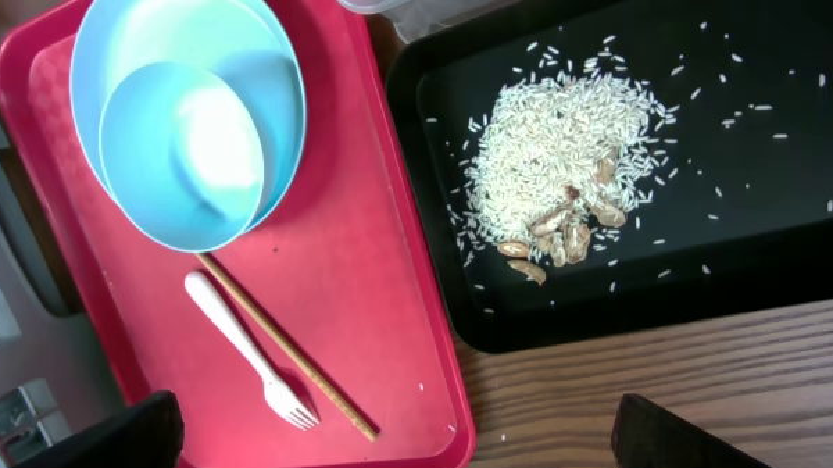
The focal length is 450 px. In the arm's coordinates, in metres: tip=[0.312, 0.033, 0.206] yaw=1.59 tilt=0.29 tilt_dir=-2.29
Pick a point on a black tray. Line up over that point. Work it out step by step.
Black tray: at (769, 250)
Where the gripper would land: (468, 227)
Gap right in the image ≈ 0.174 m
Gap up in the image ≈ -0.005 m
Image right, in the arm's axes = (cos(yaw), sin(yaw)) = (cos(1.59), sin(1.59)) = (-0.019, 1.000)
Image up, in the arm's axes = (-sin(yaw), cos(yaw)) = (-1.000, -0.019)
Move = gap right × image right + gap up × image up = 0.174 × (-0.019, 1.000) + (-0.005) × (-1.000, -0.019) = (0.002, 0.174) m
New position = tip + move = (0.312, 0.033) + (0.002, 0.174) = (0.314, 0.207) m
Distance to move = √(0.002² + 0.174²) = 0.174 m
Lined up already (within 0.02 m)? 0.174 ≥ 0.02, so no
